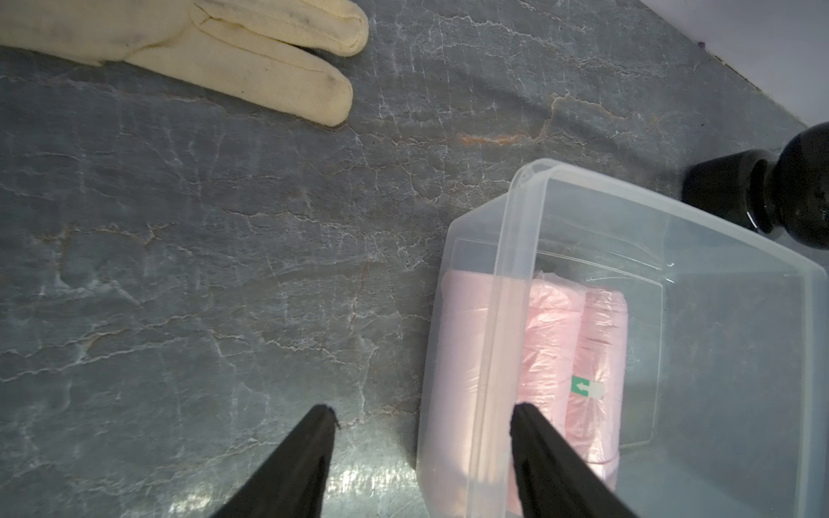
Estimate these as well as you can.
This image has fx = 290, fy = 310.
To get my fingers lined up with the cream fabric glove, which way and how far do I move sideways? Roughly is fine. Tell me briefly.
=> Estimate: 10 cm to the left.
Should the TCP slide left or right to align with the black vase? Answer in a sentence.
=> I'm going with right.
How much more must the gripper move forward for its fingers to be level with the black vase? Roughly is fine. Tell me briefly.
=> Estimated 21 cm.
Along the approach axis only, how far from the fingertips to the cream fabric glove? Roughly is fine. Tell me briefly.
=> Something like 12 cm.
